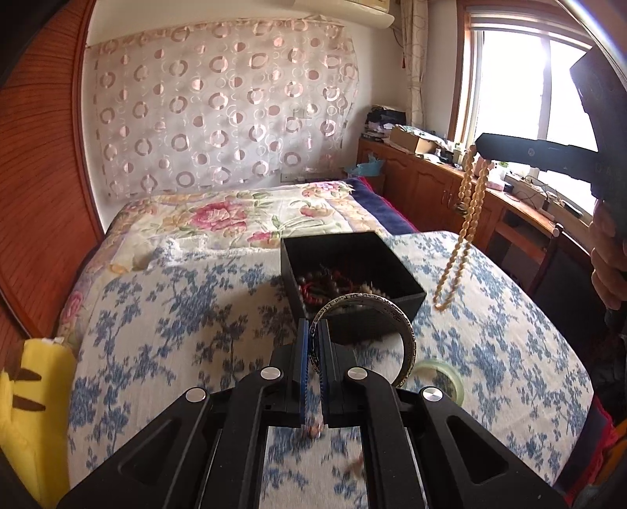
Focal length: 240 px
What's the camera depth reading for point (x=135, y=118)?
~121.7 cm
point (x=217, y=407) vs point (x=311, y=457), which is further away
Point (x=311, y=457)
Measure how far point (x=276, y=220) and point (x=135, y=118) are from each other.
~155.2 cm
Could you check which is nearer to the camera, point (x=276, y=220) or point (x=492, y=384)?
Point (x=492, y=384)
Straight-line distance, point (x=220, y=275) to point (x=217, y=407)?
~26.4 cm
How far does the camera sit from point (x=220, y=275)?
~31.0 cm
What is the direct line distance between point (x=290, y=175) and point (x=311, y=457)?
~216.2 cm
